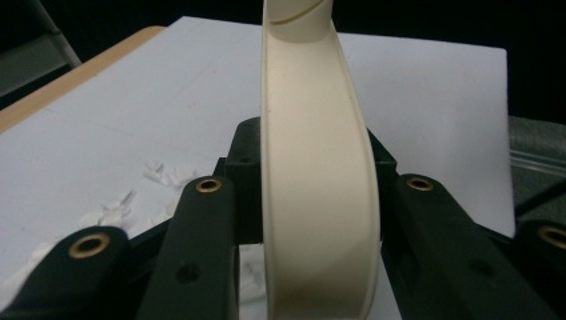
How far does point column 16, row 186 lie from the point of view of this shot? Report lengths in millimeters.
269
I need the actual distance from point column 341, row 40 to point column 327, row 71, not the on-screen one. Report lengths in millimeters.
360
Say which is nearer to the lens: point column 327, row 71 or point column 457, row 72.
point column 327, row 71
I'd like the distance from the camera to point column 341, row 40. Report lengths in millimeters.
413
